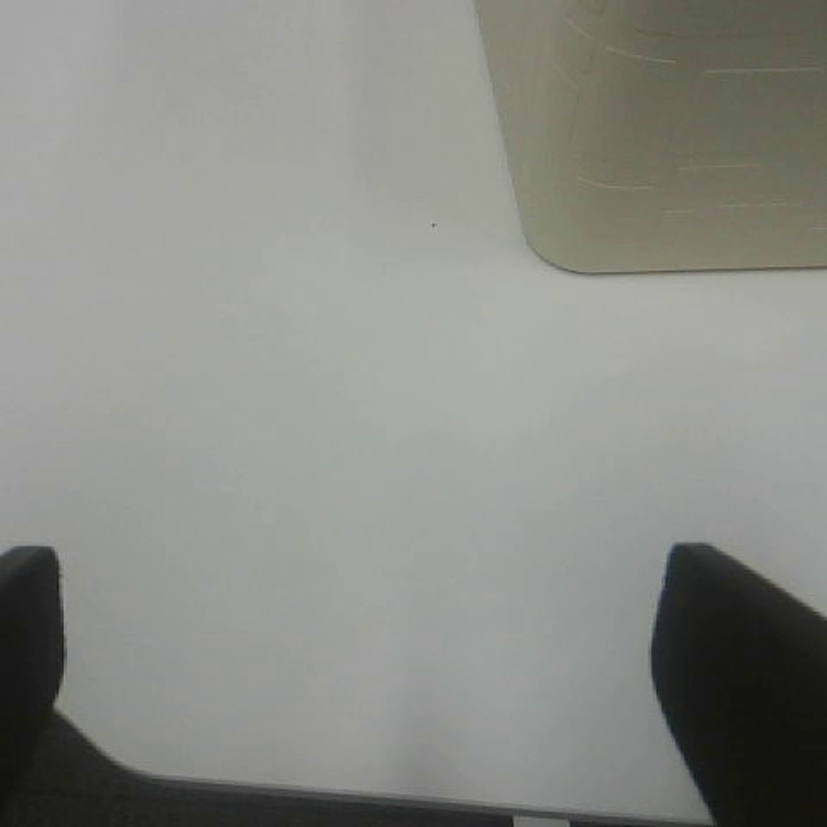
If the end effector should aim straight at the beige box seen at [703, 140], what in-plane move is needed? Use centimetres. Just the number. Positive means right and up. -> [14.5, 3.9]
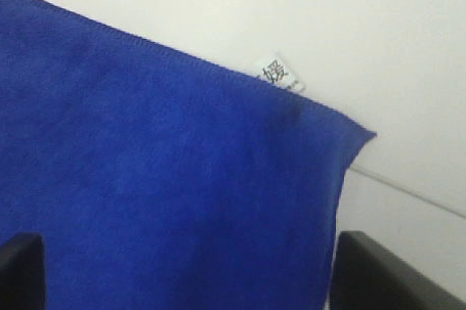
If the end effector should aim straight at the small white tag seen at [279, 74], what in-plane move is needed? Use centimetres. Just the number. Count right and up as positive. -> [4.9, 1.1]
